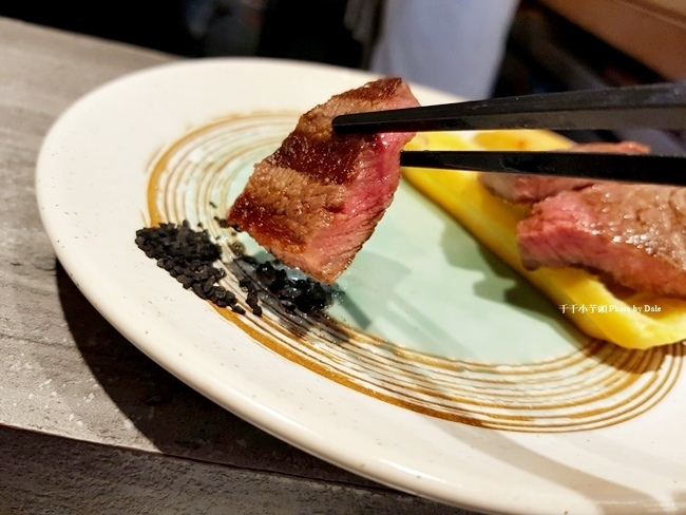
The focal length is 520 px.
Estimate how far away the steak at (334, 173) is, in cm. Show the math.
Endpoints: (401, 79), (273, 256)
Physical size: about 7.2 cm
Size in pixels = sqrt((401 - 273)^2 + (256 - 79)^2) = 218 px
Distance = focal length * physical size / size in pixels = 520 * 7.2 / 218 = 17.2 cm
